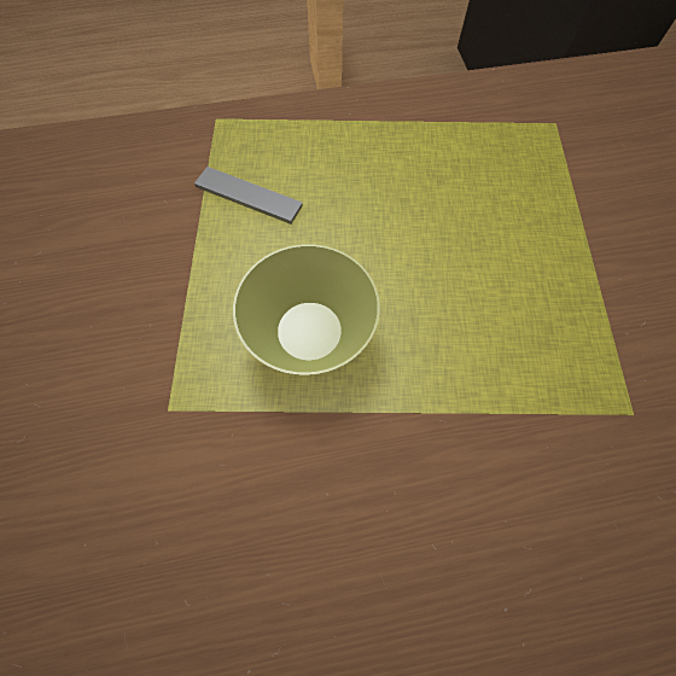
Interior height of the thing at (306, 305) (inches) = 2in
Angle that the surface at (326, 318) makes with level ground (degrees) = 0 deg
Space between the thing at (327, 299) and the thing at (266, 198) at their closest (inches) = 3in
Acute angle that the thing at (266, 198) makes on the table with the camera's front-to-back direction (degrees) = 67 deg
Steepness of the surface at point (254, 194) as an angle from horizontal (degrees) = 0 deg
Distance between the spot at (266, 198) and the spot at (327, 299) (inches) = 5in
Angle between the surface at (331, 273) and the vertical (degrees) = 30 deg
